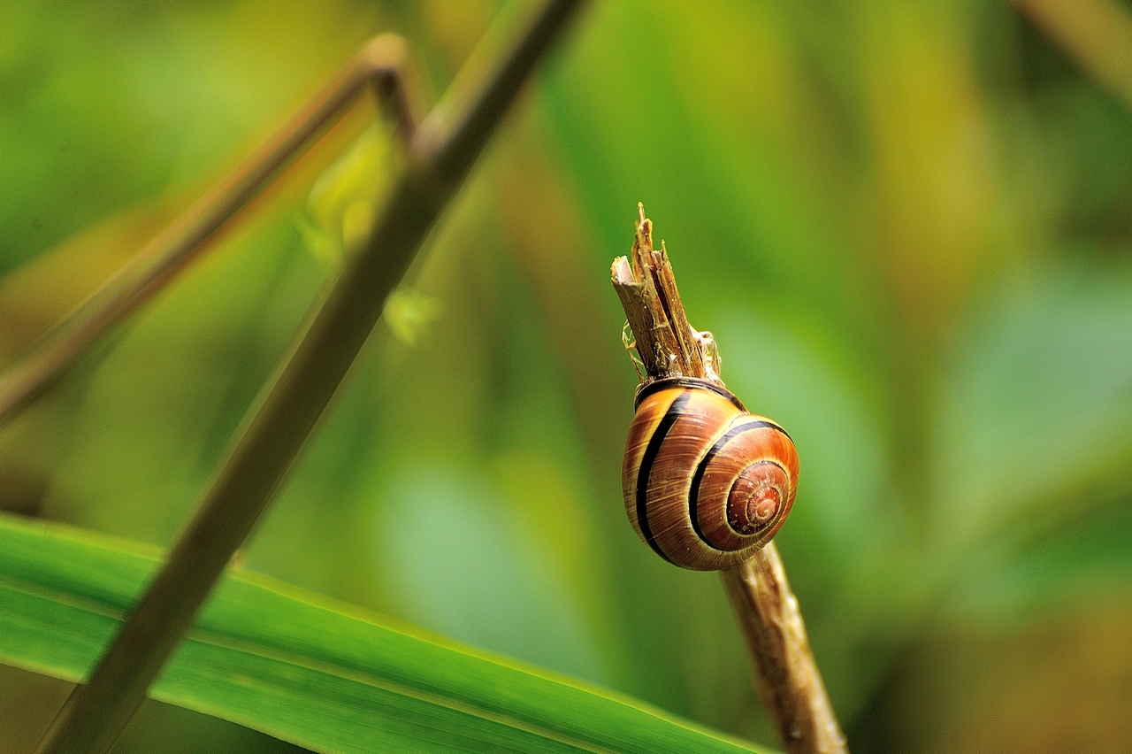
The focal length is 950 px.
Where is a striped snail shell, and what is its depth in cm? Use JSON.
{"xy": [706, 474], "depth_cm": 9.8}
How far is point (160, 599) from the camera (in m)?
0.065
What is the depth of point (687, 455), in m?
0.097
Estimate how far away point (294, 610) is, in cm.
8.2
